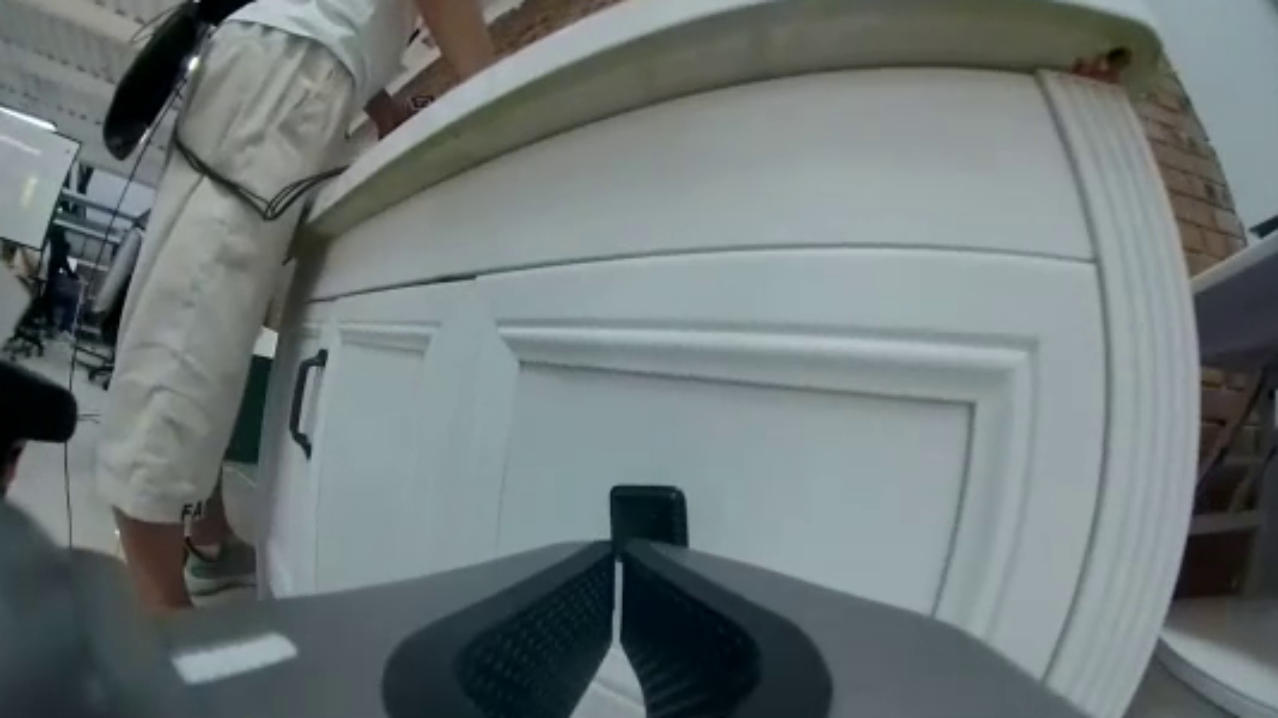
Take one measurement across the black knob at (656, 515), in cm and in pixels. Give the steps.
Real span ≈ 2.7 cm
Edge pixels: (611, 515), (685, 515)
Span in pixels = 685 − 611 = 74 px
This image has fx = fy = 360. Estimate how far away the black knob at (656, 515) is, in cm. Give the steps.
Distance = focal length × real span / span in pixels = 360 × 2.7 / 74 = 13.1 cm
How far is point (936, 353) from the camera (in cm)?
8.7
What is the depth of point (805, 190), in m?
0.116
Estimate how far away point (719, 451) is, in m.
0.120
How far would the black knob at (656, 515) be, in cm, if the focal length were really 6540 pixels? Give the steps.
Distance = focal length × real span / span in pixels = 6540 × 2.7 / 74 = 238.6 cm
